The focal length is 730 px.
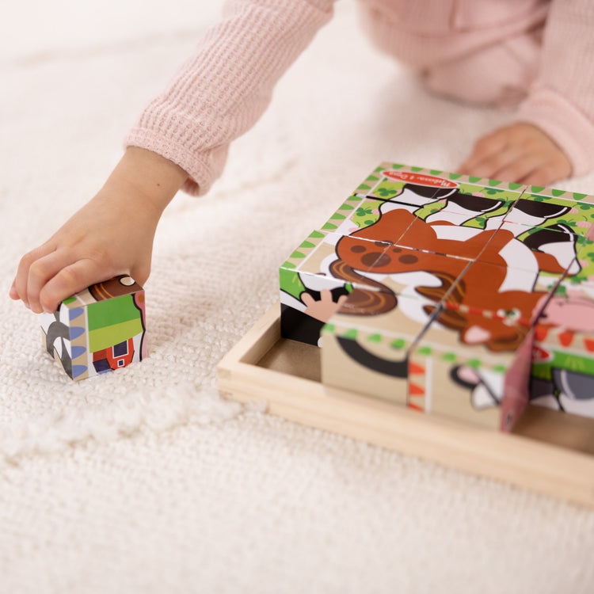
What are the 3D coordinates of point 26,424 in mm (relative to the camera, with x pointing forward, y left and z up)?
(555, 206, -97)

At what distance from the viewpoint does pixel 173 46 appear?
1369 millimetres

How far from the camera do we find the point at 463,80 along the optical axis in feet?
3.53

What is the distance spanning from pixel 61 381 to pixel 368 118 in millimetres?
653

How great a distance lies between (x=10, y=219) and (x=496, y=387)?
0.63 metres

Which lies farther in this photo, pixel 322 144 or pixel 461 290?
pixel 322 144

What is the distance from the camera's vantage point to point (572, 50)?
919 mm

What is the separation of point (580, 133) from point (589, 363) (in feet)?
1.61

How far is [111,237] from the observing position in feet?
2.01

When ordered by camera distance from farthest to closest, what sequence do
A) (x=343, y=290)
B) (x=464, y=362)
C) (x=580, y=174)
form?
(x=580, y=174)
(x=343, y=290)
(x=464, y=362)

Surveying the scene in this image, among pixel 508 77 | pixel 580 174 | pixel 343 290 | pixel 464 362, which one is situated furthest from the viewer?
pixel 508 77

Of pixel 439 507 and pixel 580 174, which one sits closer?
pixel 439 507

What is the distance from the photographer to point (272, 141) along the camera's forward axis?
3.32ft

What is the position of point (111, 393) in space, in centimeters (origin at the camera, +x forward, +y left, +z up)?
(58, 15, -8)

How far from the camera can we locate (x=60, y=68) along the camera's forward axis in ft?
4.22

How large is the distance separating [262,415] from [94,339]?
15 centimetres

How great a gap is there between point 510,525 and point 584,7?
0.72 meters

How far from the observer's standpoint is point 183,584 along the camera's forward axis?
436 mm

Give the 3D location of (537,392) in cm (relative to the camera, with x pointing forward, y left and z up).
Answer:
(52, -17, -7)

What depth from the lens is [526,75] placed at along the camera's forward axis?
3.41ft

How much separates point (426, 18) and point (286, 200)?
0.37m

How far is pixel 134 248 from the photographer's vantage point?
63cm

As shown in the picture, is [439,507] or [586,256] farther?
[586,256]
